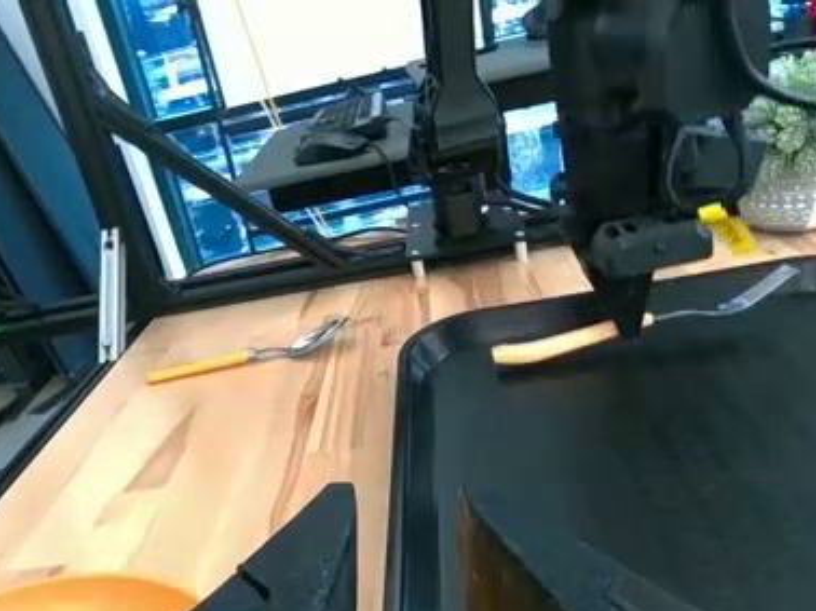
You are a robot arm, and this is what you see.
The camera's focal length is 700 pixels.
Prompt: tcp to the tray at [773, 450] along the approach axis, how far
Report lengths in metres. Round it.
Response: 0.24 metres

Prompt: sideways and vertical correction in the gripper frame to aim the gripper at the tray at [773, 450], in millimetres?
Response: right by 215 millimetres, down by 104 millimetres

